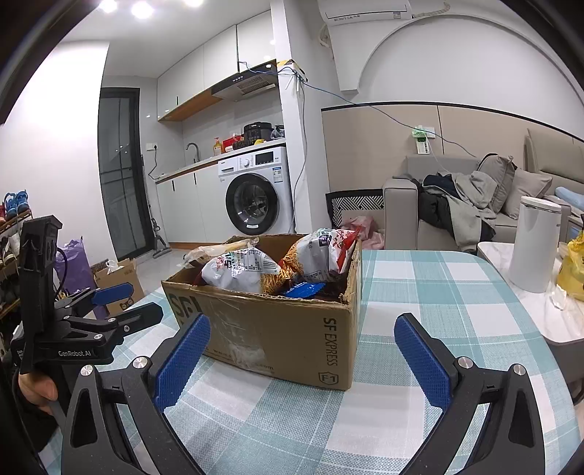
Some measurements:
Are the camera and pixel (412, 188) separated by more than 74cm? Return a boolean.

True

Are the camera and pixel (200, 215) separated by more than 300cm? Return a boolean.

False

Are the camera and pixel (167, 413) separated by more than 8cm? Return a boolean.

True

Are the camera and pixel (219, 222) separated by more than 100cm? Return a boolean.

True

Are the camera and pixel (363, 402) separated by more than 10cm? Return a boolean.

True

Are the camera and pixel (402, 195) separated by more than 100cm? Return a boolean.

True

